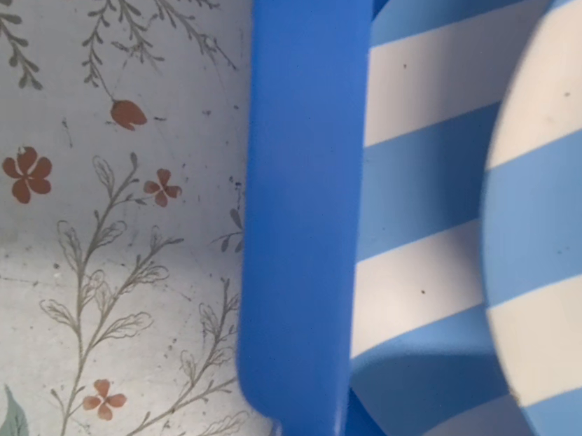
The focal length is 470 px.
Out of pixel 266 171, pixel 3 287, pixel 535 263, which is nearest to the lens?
pixel 266 171

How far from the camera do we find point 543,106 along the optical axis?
0.123 meters

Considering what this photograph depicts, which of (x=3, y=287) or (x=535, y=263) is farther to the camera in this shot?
(x=3, y=287)

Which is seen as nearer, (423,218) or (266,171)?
(266,171)

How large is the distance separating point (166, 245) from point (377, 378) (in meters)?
0.088

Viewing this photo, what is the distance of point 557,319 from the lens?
126mm

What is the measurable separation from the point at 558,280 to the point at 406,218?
5.4cm

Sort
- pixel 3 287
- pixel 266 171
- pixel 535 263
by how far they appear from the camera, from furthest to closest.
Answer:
pixel 3 287, pixel 535 263, pixel 266 171

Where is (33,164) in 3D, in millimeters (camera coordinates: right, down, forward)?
(-89, -16, 167)

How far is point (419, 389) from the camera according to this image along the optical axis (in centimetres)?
16.4

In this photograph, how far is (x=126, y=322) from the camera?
0.169 meters

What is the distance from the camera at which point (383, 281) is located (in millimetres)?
166

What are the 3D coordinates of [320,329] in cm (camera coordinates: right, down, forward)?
(0.5, 1.8, 7.9)

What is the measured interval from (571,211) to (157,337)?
13.8cm

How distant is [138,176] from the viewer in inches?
6.74

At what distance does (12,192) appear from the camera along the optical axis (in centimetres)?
16.6

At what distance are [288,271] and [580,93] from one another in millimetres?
91

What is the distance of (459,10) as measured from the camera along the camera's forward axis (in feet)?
0.549

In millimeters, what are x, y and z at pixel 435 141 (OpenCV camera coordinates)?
(51, -24, 168)

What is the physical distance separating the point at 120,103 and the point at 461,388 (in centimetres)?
15.4

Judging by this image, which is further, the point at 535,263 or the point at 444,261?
the point at 444,261

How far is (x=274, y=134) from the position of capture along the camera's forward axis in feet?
0.262
